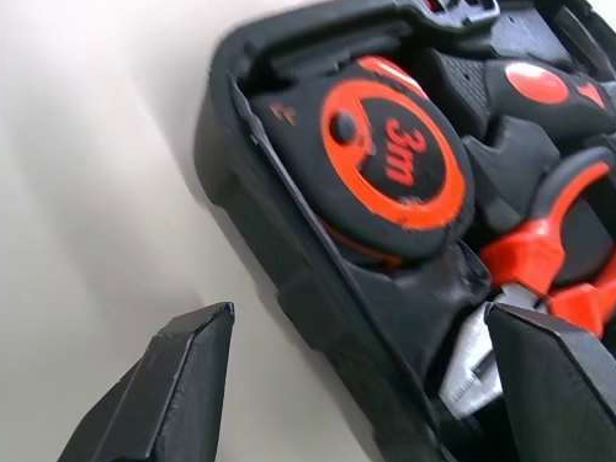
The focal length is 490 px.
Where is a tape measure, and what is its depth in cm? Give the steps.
Pixel: (376, 160)
Edges: (326, 78), (435, 253)
Size in the image = √((435 − 326)² + (253 − 78)²) = 206 px
Real size ≈ 5.3 cm
Distance = focal length × real size / size in the image = 490 × 5.3 / 206 = 12.6 cm
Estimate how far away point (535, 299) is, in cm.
14.7
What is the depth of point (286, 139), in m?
0.11
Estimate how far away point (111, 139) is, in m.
0.12
